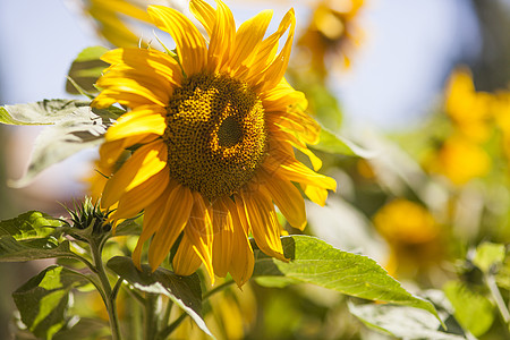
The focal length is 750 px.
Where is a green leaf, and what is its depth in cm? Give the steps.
Pixel: (337, 271)
Opposite edges: (255, 251), (432, 305)
Size in the image = sqrt((432 - 255)^2 + (305 - 251)^2) = 185 px
True size: about 12.1 cm
Distance from the camera = focal length * true size / size in the image = 750 * 12.1 / 185 = 49.1 cm
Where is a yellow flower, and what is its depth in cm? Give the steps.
Pixel: (408, 237)
Opposite edges: (394, 200), (421, 269)
Size in the image = sqrt((421 - 394)^2 + (269 - 200)^2) = 74 px
True size: about 10.5 cm
Distance from the camera = focal length * true size / size in the image = 750 * 10.5 / 74 = 106.4 cm
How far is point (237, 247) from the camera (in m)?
0.472
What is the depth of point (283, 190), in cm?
49.5
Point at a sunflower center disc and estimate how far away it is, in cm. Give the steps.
Pixel: (214, 134)
Opposite edges: (212, 198), (214, 75)
Size in the image = sqrt((214 - 212)^2 + (198 - 75)^2) = 123 px
True size: about 8.0 cm
Distance from the camera = focal length * true size / size in the image = 750 * 8.0 / 123 = 48.8 cm
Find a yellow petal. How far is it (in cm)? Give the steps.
Pixel: (201, 232)
Opposite edges: (195, 192), (212, 282)
Size in the image = sqrt((212 - 195)^2 + (282 - 192)^2) = 92 px
True size: about 5.7 cm
Distance from the camera = focal length * true size / size in the image = 750 * 5.7 / 92 = 46.5 cm
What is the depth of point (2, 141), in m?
1.092
